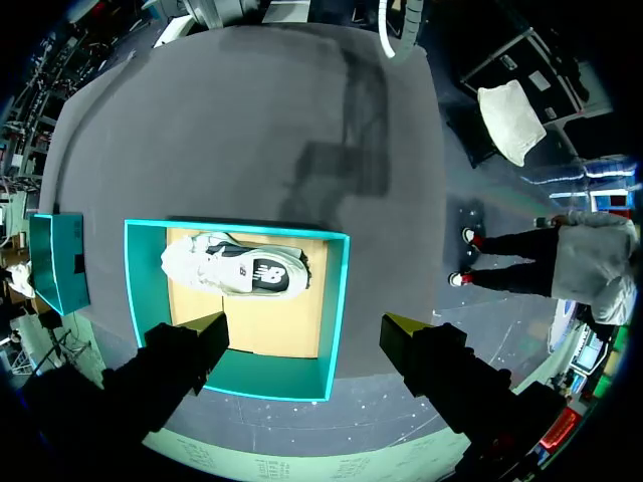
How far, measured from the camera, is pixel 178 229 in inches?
15.27

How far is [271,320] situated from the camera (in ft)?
1.375

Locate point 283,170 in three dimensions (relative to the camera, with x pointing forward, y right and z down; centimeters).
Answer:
(40.7, -6.1, -14.0)

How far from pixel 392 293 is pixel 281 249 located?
10.23 inches

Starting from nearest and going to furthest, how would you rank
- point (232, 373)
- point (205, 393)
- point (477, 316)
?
point (232, 373)
point (205, 393)
point (477, 316)

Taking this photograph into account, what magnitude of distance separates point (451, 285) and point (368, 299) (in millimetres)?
1157

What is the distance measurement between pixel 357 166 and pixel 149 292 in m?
0.503

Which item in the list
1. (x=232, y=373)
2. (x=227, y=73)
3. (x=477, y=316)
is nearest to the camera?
(x=232, y=373)

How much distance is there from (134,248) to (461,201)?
164.0 cm

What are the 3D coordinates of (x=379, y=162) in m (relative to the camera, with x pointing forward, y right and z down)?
(0.421, 0.139, -0.168)

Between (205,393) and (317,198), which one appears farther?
(205,393)

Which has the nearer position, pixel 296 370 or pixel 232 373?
pixel 232 373

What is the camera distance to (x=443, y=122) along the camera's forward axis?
1151mm

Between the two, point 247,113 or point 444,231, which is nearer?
point 247,113

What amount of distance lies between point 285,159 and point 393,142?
9.56 inches

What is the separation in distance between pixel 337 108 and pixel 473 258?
56.89 inches

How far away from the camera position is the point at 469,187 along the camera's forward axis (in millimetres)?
1191

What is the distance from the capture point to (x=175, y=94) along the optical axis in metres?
0.368

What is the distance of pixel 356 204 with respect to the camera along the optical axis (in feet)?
1.387

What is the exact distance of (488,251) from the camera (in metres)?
1.071

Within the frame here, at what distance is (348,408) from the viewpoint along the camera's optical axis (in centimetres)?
121.7

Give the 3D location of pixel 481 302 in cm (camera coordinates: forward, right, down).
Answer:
(127.1, 135.6, 50.7)

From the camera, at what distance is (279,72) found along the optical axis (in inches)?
15.23
